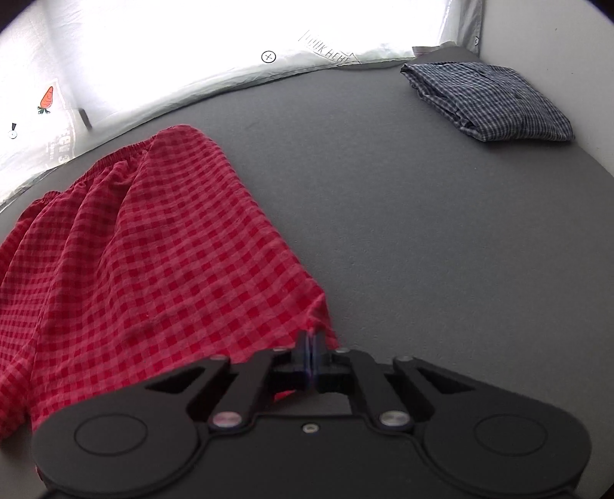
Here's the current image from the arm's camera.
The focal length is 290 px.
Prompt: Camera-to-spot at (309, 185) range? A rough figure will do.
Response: around 0.27 metres

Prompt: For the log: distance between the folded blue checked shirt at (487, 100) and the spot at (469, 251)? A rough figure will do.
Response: around 0.27 metres

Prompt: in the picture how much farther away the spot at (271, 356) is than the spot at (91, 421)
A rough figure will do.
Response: around 0.05 metres

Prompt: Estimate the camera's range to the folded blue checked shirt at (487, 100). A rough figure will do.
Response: around 0.30 metres

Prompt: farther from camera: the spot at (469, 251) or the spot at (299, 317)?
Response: the spot at (469, 251)

